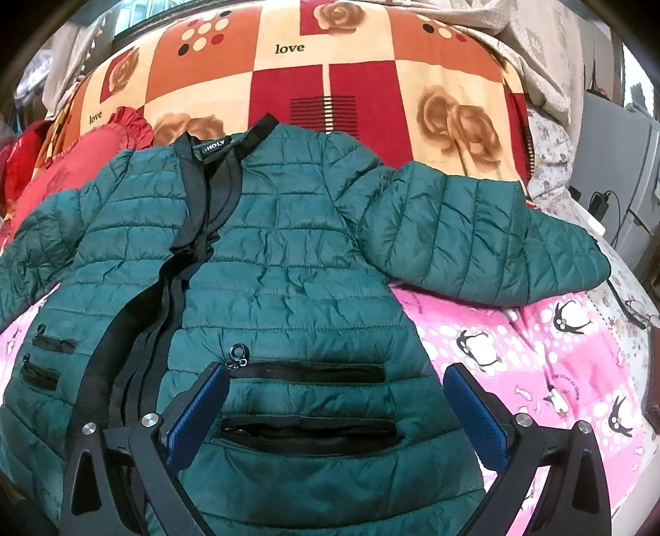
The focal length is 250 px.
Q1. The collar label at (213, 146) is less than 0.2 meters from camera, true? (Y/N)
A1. N

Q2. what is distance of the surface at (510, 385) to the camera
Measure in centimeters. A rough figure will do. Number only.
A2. 19

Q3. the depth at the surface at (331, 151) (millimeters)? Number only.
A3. 324

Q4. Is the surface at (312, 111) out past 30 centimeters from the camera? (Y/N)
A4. Y

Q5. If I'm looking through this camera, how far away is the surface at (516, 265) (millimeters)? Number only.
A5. 247

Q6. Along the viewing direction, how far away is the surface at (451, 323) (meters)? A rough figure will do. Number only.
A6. 0.26

